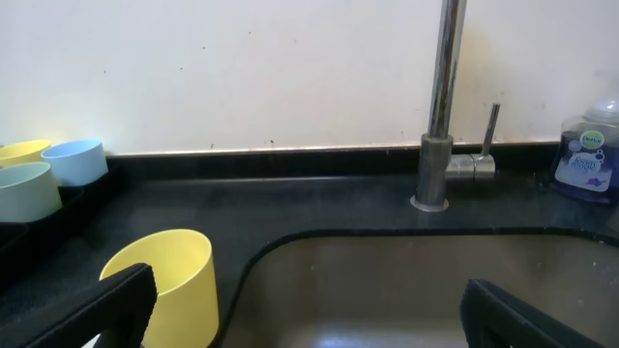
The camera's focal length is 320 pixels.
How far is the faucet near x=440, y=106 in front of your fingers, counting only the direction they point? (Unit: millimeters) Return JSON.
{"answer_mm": 294}
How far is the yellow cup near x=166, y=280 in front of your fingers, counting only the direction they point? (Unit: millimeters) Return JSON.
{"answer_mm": 126}
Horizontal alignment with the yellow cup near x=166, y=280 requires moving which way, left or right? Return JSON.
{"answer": "left"}
